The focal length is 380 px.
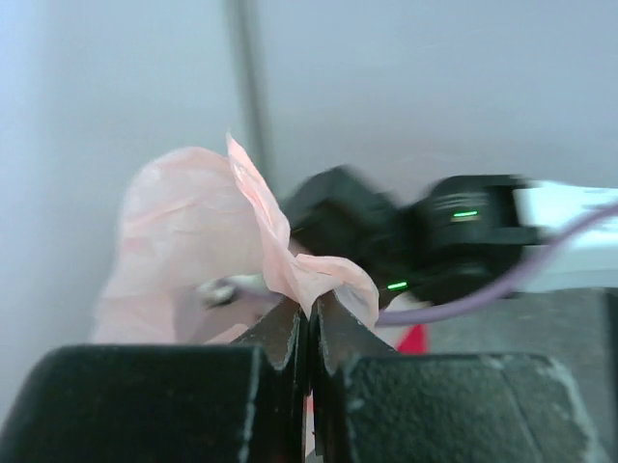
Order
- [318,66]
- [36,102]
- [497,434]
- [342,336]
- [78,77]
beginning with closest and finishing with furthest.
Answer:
[497,434]
[342,336]
[36,102]
[78,77]
[318,66]

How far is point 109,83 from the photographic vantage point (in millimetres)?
442

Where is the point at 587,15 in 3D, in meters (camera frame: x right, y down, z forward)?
(0.320, -0.255, 0.439)

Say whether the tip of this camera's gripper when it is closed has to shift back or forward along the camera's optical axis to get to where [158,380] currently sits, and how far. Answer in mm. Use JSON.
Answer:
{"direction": "back", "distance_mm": 117}

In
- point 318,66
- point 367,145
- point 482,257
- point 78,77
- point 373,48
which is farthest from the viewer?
point 367,145

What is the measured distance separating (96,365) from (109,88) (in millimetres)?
502

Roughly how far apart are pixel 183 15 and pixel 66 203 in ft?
0.977

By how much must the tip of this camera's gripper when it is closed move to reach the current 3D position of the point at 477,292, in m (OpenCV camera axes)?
(0.104, 0.019, 0.086)

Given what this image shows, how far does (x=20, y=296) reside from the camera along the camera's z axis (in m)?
0.413

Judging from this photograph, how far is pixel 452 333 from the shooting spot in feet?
2.013

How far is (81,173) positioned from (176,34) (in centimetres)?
23.1

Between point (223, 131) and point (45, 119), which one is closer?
point (45, 119)

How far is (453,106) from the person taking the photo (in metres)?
0.571

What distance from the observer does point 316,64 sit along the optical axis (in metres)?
0.610

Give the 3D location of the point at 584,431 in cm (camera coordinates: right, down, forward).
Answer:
(2.2, 1.6, 3.0)

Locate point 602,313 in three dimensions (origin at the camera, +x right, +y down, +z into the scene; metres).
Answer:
(0.489, 0.136, 0.635)

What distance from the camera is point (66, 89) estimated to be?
0.396m

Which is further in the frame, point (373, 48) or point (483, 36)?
point (373, 48)

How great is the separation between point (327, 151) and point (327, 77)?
14.6 cm

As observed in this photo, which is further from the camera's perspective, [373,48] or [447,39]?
[373,48]

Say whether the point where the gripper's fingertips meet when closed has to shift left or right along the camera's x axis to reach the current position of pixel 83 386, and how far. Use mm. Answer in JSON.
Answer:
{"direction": "left", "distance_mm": 18}

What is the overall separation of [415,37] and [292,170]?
0.360 metres

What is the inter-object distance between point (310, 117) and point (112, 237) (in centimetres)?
38.5

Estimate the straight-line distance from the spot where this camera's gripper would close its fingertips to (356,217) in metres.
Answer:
0.104

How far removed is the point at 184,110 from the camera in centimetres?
57.6

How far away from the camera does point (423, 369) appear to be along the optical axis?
0.033 metres

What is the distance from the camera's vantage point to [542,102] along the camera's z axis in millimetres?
520
